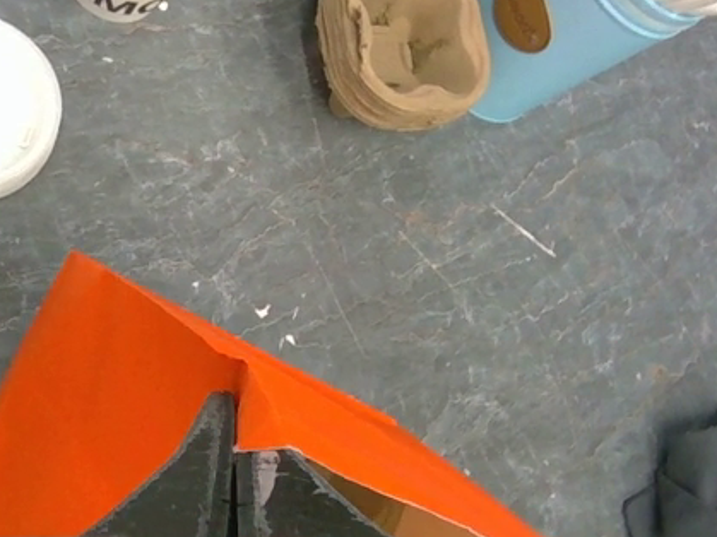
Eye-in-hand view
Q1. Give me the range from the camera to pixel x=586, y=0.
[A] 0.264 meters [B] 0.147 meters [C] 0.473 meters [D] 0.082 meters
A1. C

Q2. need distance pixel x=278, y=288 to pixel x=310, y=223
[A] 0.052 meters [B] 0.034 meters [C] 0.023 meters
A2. A

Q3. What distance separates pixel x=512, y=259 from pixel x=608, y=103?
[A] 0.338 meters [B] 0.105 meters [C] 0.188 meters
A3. C

